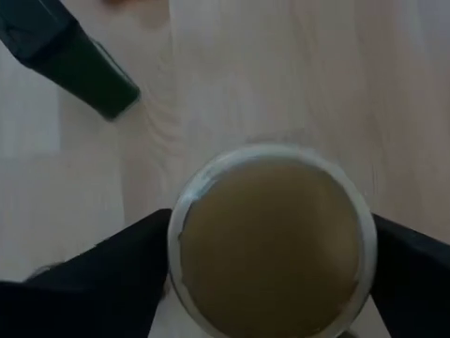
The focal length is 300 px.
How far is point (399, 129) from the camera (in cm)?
19.6
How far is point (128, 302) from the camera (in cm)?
7.2
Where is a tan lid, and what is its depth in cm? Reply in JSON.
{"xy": [272, 246], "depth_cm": 8.3}
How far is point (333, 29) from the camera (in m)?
0.21
